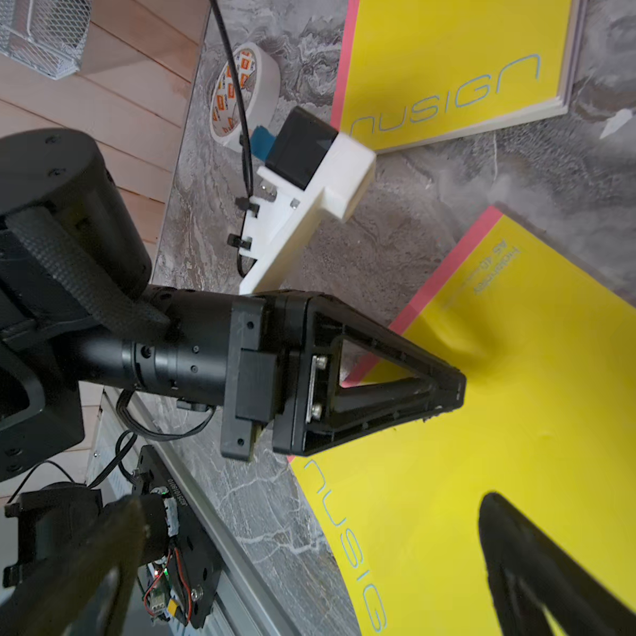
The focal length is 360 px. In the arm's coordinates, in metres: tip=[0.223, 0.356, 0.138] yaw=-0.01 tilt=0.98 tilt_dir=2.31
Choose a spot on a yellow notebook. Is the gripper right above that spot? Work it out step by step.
Yellow notebook: pixel (455, 67)
Spot straight below the gripper: (491, 455)
Error right in the image ≈ 0.002 m
Error up in the image ≈ 0.202 m
Image right, in the arm's axes = (cos(yaw), sin(yaw)) = (cos(-0.01), sin(-0.01)) = (1.000, -0.010)
Image up, in the arm's axes = (-sin(yaw), cos(yaw)) = (0.010, 1.000)
Move = error right × image right + error up × image up = 0.002 × (1.000, -0.010) + 0.202 × (0.010, 1.000) = (0.004, 0.202) m
Goal = tip + move = (0.223, 0.356) + (0.004, 0.202) = (0.227, 0.558) m
Distance to move = √(0.004² + 0.202²) = 0.202 m
Lined up (within 0.02 m)? 0.202 ≥ 0.02, so no
